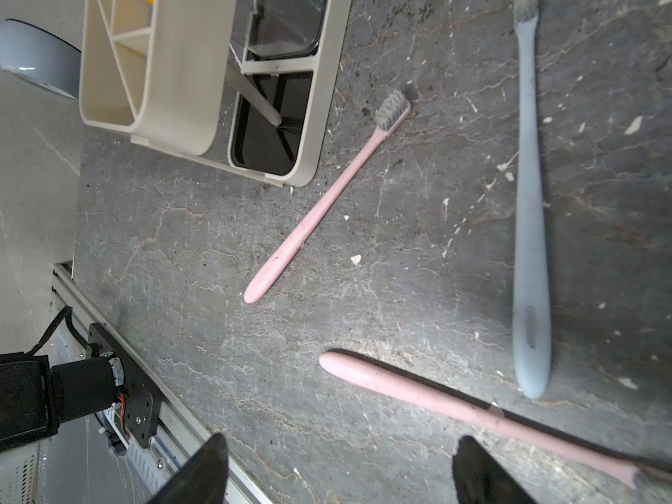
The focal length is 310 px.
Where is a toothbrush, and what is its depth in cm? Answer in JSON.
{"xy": [394, 110], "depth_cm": 17.2}
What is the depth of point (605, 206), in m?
0.133
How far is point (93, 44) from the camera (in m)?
0.160
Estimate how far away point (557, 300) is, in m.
0.144
